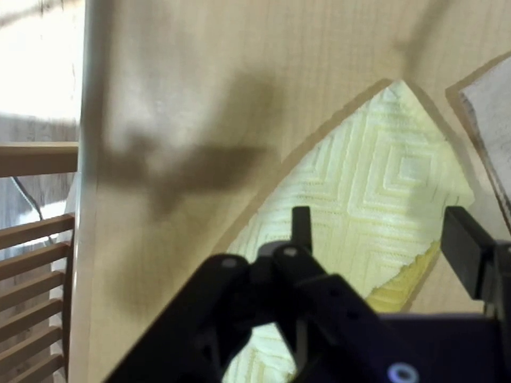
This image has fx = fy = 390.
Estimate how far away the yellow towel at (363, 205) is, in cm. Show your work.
Actual span: about 12.7 cm
Opposite edges: (304, 157), (431, 260)
Span in the image = sqrt((431 - 304)^2 + (260 - 157)^2) = 164 px
Depth = focal length * actual span / span in the image = 390 * 12.7 / 164 = 30.2 cm
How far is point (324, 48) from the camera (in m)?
0.30
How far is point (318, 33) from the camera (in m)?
0.30
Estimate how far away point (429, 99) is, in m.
0.30
